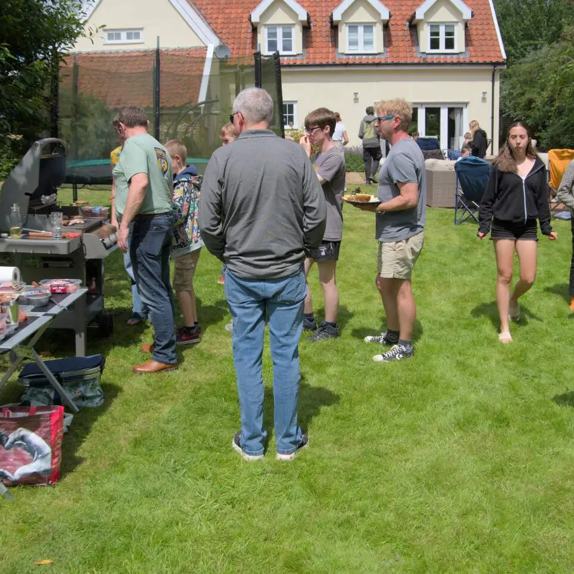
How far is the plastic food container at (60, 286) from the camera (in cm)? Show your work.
Edge pixels: (39, 283), (80, 283)
Physical span ≈ 24.0 cm
Apparent span = 80 − 39 = 41 px
Focal length ≈ 720 px
Depth = focal length × physical span ÷ apparent span = 720 × 24.0 ÷ 41 = 421.5 cm
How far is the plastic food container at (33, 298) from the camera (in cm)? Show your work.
Edge pixels: (19, 296), (51, 296)
Physical span ≈ 17.8 cm
Apparent span = 51 − 19 = 32 px
Depth = focal length × physical span ÷ apparent span = 720 × 17.8 ÷ 32 = 400.5 cm
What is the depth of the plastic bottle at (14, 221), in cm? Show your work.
Edge pixels: (15, 202), (15, 238)
Physical span ≈ 25.3 cm
Apparent span = 238 − 202 = 36 px
Depth = focal length × physical span ÷ apparent span = 720 × 25.3 ÷ 36 = 506.0 cm
